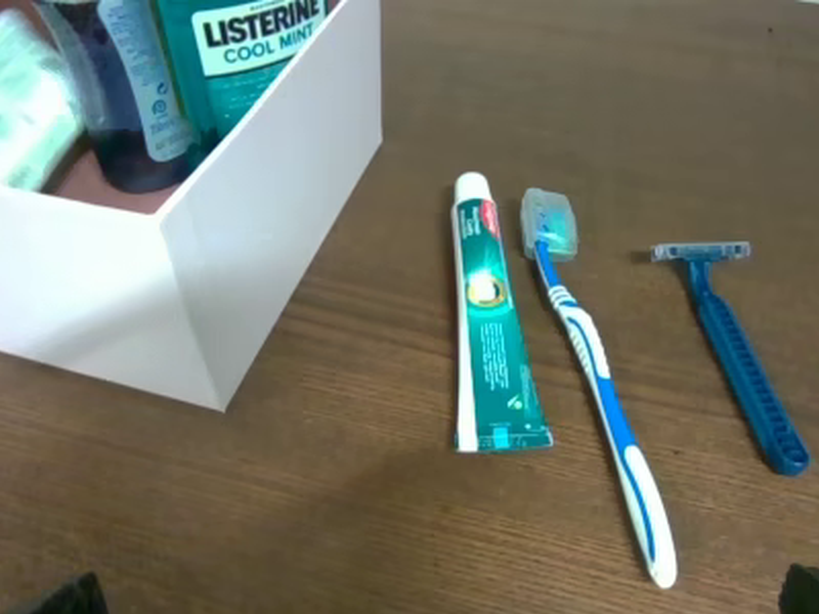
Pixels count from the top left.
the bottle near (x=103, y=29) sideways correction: Left: 13.2 cm
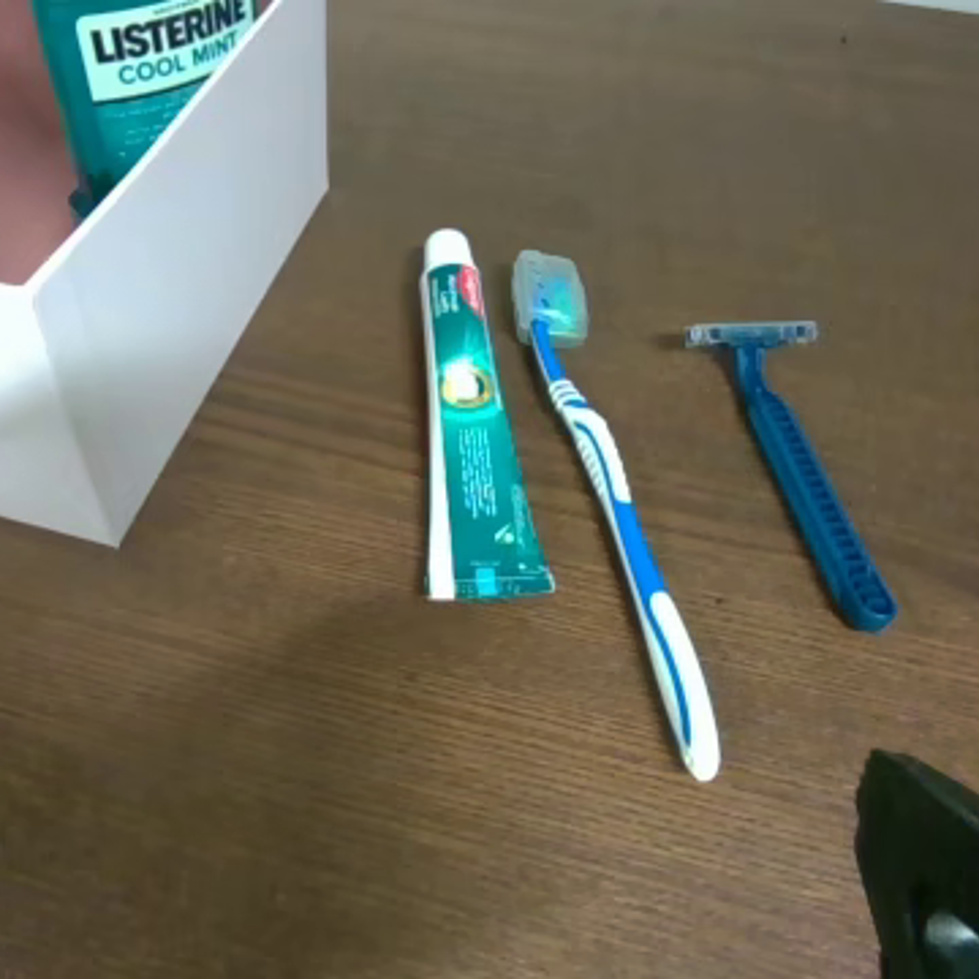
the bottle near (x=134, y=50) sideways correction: Left: 7.6 cm
